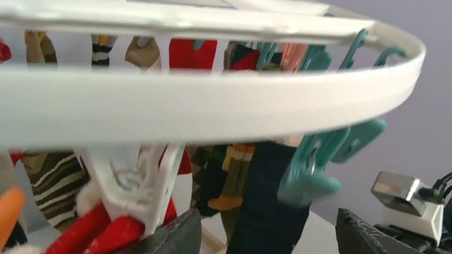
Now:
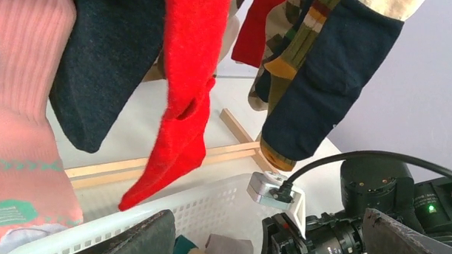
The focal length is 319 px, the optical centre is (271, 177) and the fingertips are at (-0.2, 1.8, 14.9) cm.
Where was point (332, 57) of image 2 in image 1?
[268, 194]
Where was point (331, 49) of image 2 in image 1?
[263, 185]
